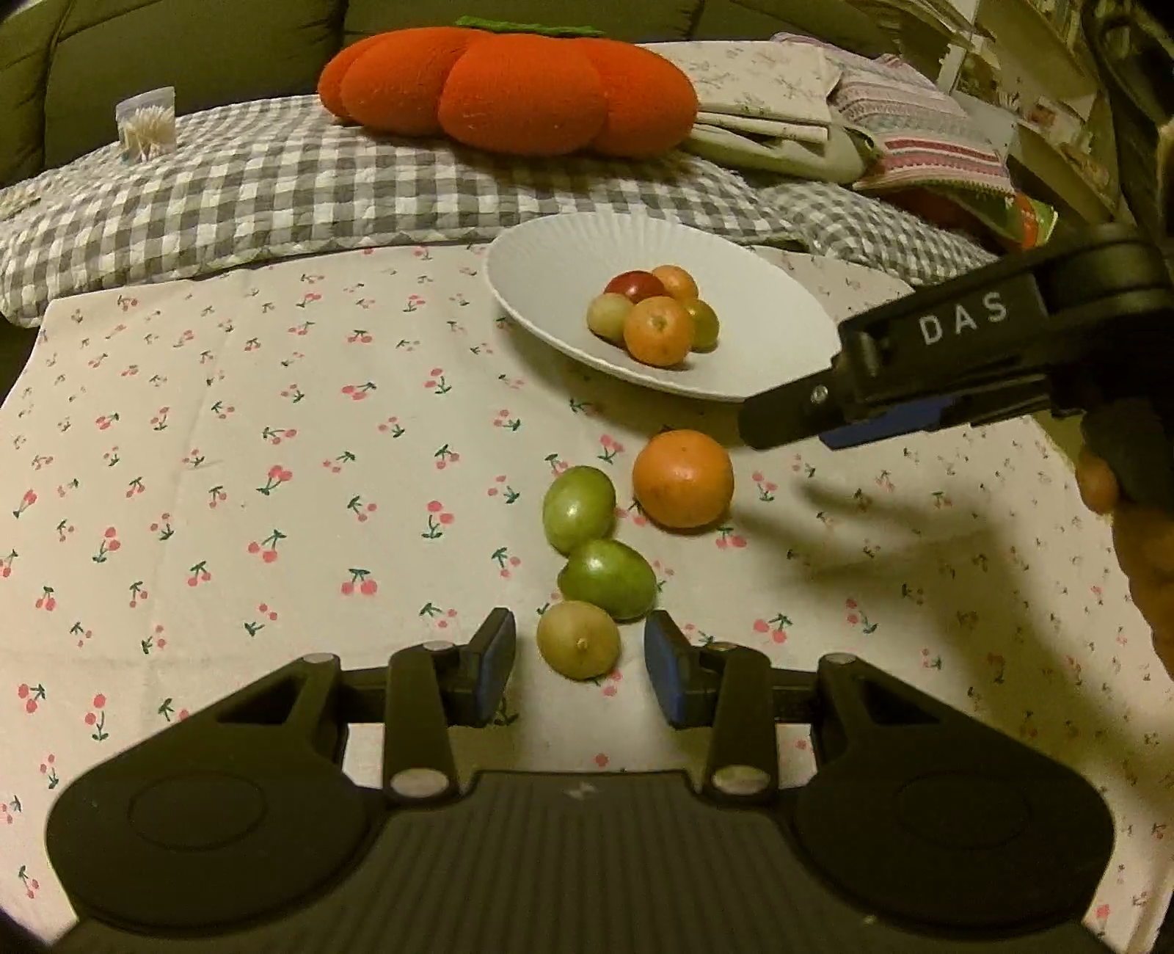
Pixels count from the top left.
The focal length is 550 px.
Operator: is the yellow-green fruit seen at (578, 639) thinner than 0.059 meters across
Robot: Yes.
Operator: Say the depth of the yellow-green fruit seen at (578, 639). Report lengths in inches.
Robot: It's about 6.4 inches away.
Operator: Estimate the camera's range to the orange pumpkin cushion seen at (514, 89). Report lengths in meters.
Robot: Roughly 0.311 meters.
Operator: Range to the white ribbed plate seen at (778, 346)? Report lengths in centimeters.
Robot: Maybe 30.4 centimeters.
